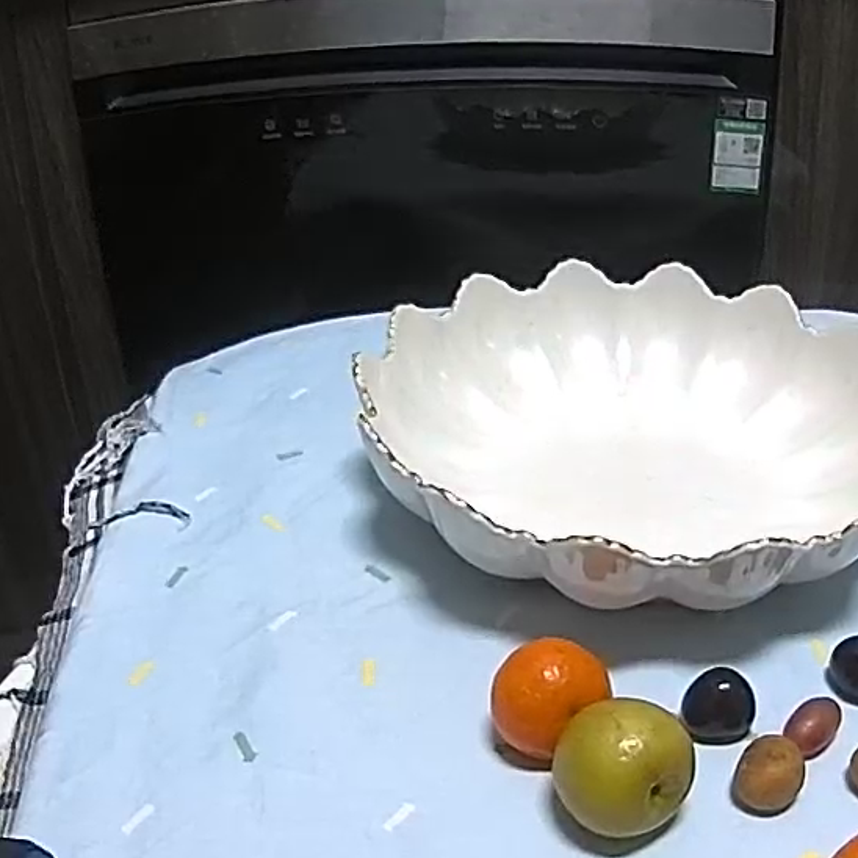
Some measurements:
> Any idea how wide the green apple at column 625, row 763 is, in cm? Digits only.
4.6
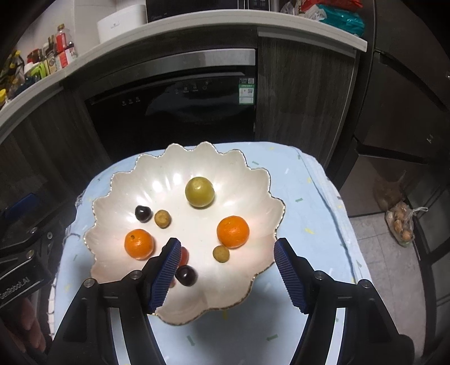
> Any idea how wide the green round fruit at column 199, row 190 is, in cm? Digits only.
4.5
